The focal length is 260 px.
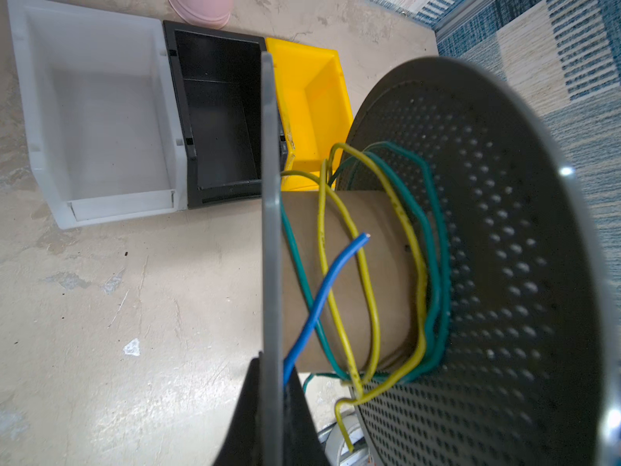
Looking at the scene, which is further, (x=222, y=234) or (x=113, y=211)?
(x=222, y=234)

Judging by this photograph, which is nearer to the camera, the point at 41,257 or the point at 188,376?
the point at 41,257

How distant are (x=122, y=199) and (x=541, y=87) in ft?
2.668

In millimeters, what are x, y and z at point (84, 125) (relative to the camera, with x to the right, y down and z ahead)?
(-256, -114, 260)

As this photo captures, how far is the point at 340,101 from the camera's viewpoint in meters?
0.389

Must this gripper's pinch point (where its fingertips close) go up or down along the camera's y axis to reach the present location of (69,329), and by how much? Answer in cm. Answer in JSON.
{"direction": "down", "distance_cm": 4.5}

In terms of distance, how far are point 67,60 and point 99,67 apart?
1.15 inches

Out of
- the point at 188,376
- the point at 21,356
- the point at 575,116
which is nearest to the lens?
the point at 21,356

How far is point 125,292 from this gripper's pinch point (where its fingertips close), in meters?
0.262

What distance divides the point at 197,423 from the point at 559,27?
2.986 feet

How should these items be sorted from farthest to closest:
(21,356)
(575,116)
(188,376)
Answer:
(575,116) → (188,376) → (21,356)

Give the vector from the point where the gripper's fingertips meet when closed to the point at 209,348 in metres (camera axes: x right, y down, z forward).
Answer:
(-0.113, 0.087, 0.221)

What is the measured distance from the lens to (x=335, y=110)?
1.315 feet

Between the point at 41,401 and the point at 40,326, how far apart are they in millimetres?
67

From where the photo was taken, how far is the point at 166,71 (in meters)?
0.245

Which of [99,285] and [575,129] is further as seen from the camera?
[575,129]

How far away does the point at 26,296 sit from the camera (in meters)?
0.222

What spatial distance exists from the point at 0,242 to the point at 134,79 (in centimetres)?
22.0

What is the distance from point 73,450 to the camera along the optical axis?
23.4 centimetres

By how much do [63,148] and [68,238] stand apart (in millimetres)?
91

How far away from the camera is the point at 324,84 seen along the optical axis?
0.405m

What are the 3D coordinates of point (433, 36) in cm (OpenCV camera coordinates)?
(31.0, -47.1, 70.4)

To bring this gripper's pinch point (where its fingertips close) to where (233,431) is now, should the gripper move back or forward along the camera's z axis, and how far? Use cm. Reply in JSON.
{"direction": "back", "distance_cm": 3.5}

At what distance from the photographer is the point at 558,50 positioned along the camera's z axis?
0.591 m

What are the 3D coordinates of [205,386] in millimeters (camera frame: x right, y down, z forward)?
(-130, 176, 309)

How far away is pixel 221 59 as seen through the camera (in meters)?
0.317

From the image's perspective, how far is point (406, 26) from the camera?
64.1 centimetres
